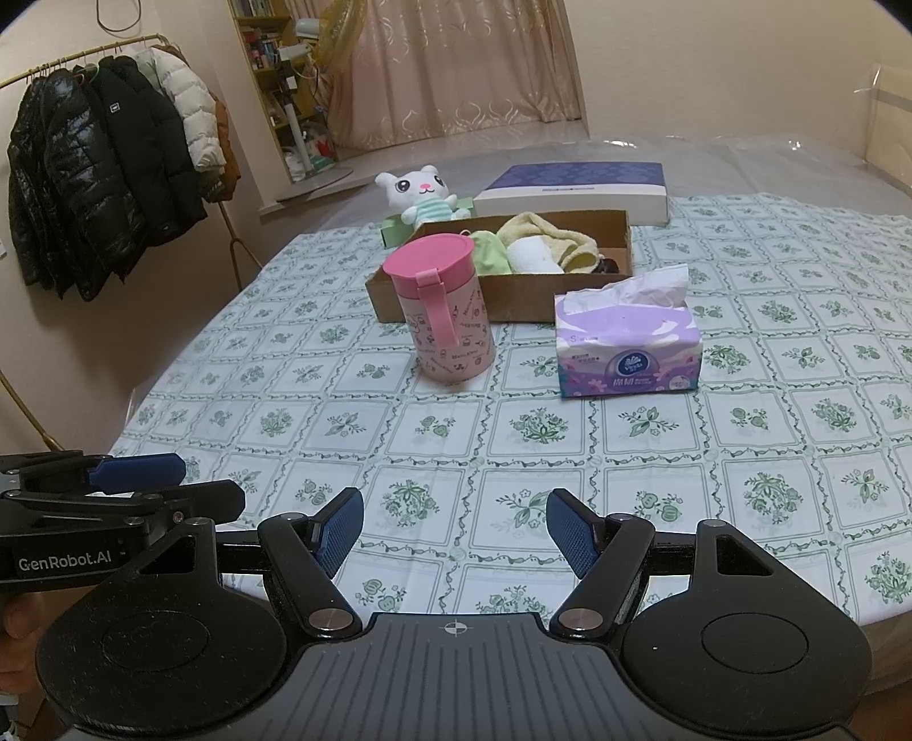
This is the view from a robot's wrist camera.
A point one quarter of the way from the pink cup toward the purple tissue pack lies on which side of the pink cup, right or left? Right
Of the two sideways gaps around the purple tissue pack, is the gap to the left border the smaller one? No
